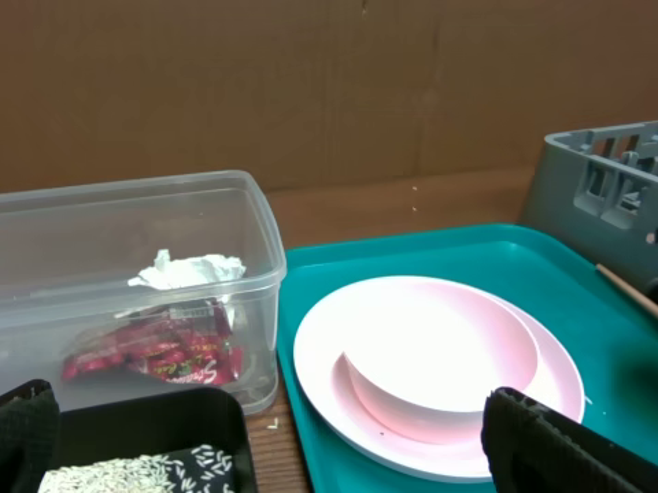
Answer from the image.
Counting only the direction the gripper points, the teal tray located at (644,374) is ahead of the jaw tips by 171 mm.
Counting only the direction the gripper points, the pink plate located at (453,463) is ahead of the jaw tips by 98 mm.
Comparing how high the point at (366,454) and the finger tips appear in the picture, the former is lower.
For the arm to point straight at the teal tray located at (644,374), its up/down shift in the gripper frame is 147 mm down.
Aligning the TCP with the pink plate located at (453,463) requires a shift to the right.
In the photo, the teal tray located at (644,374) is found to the right of the gripper.
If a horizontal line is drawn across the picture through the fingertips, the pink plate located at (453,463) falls below it.
